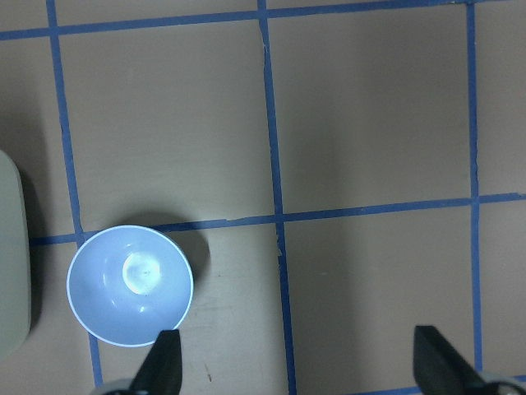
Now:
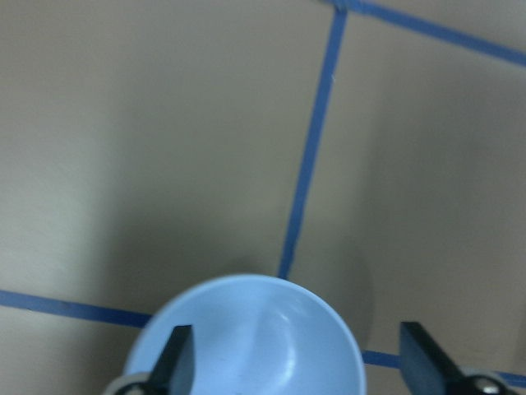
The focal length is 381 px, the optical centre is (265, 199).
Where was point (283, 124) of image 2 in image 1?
[447, 77]
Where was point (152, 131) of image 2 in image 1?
[377, 105]
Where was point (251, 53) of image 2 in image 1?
[418, 44]
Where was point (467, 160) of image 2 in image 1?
out of view
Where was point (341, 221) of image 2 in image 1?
[495, 123]
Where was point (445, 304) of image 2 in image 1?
out of view
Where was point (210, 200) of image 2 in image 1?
[418, 133]
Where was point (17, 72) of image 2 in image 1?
[301, 97]
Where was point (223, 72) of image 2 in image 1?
[406, 60]
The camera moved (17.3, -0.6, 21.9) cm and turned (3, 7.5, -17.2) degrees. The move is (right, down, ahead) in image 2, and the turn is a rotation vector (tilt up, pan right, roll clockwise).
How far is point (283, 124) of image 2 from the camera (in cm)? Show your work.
Same point in image 1: (447, 77)
Lens distortion: small
Without the rotation = (447, 77) rotated by (-3, -7.5, 17.2) degrees = (411, 152)
Disparity in x = 411 - 283 = 128 px
Pixels from centre = 411 - 265 = 146 px
Depth = (focal length * move right - pixels from centre * move ahead) / disparity = (381 * 17.3 - 146 * 21.9) / 128 = (6591.3 - 3197.4) / 128 = 3393.9 / 128 = 26.5 cm
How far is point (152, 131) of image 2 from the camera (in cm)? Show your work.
Same point in image 1: (377, 105)
Lens distortion: small
Without the rotation = (377, 105) rotated by (-3, -7.5, 17.2) degrees = (343, 157)
Disparity in x = 343 - 152 = 191 px
Pixels from centre = 343 - 265 = 78 px
Depth = (focal length * move right - pixels from centre * move ahead) / disparity = (381 * 17.3 - 78 * 21.9) / 191 = (6591.3 - 1708.2) / 191 = 4883.1 / 191 = 25.6 cm
